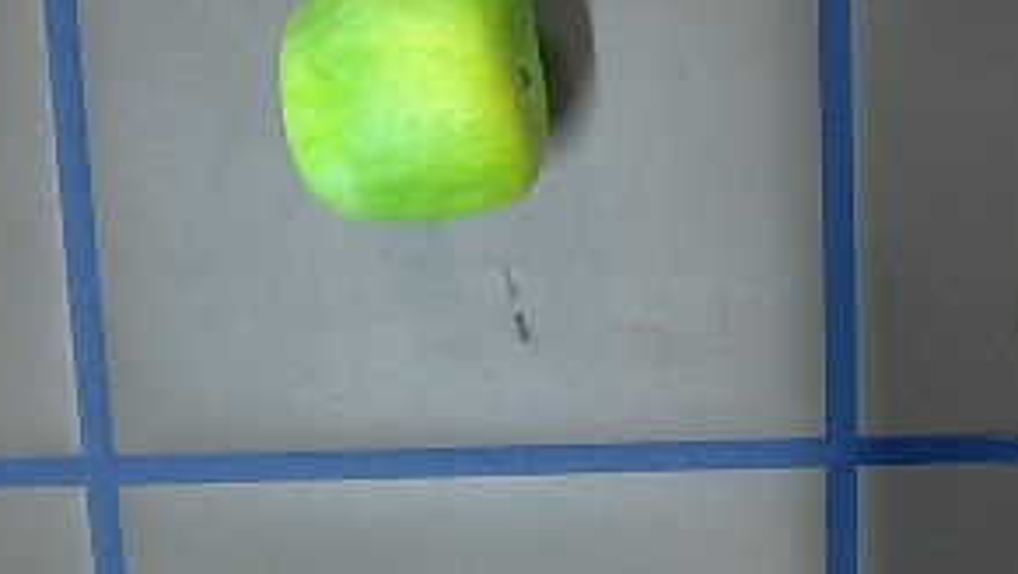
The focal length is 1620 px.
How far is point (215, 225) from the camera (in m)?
0.51
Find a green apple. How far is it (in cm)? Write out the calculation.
Position in the image: (411, 54)
Opposite edges: (281, 87), (543, 87)
Size in the image = 543 - 281 = 262 px
Physical size ≈ 7.2 cm
Depth = focal length * physical size / size in the image = 1620 * 7.2 / 262 = 44.5 cm
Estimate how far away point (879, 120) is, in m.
0.51
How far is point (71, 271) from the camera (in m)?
0.51
